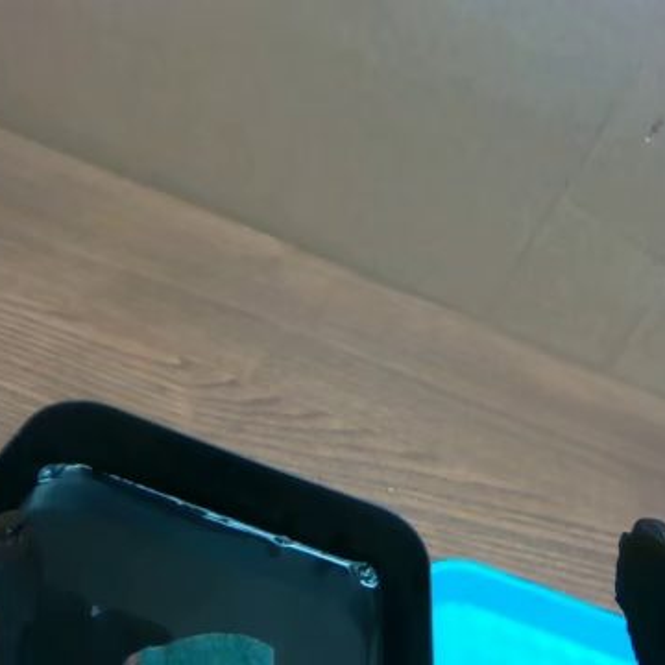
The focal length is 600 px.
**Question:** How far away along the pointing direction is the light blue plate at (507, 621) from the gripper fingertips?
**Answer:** I'd say 0.145 meters.

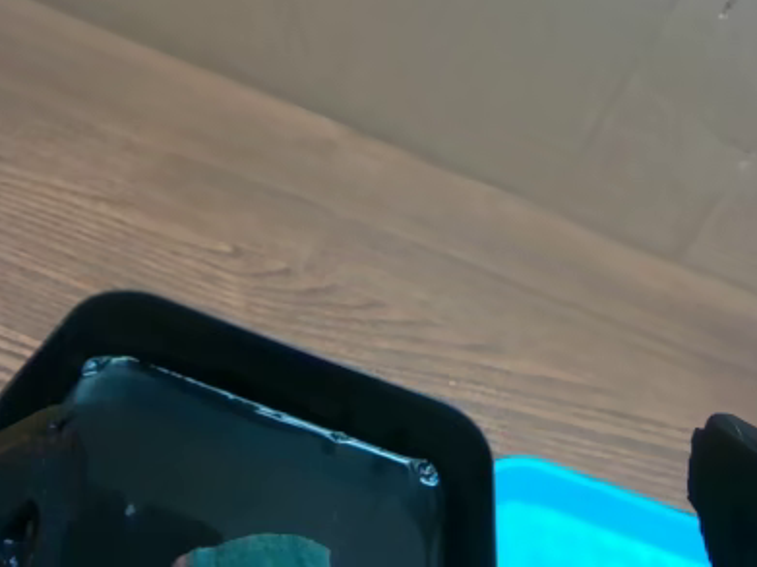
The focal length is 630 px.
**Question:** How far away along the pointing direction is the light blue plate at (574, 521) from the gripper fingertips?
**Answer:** I'd say 0.144 meters.

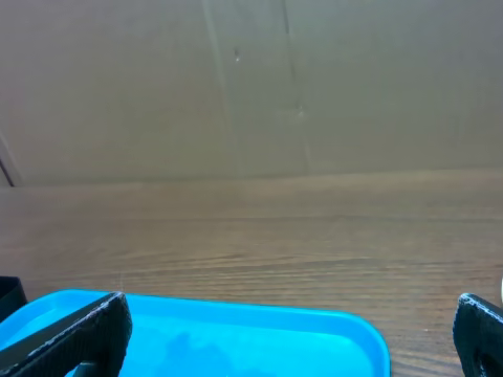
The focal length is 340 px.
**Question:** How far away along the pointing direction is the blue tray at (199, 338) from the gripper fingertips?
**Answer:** I'd say 0.166 meters.

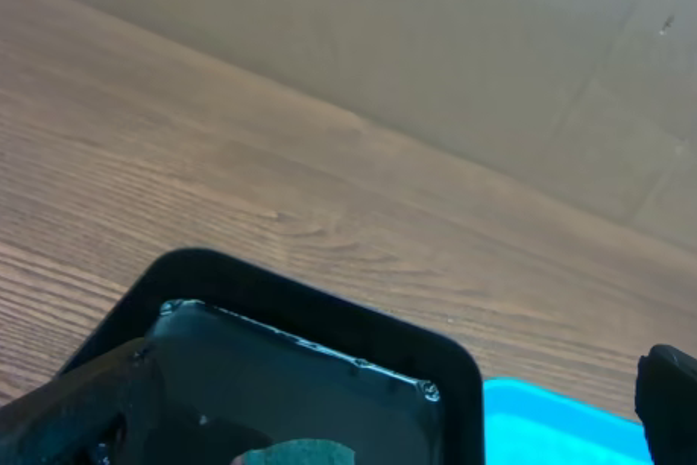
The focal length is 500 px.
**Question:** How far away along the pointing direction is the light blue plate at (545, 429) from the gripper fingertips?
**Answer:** I'd say 0.144 meters.

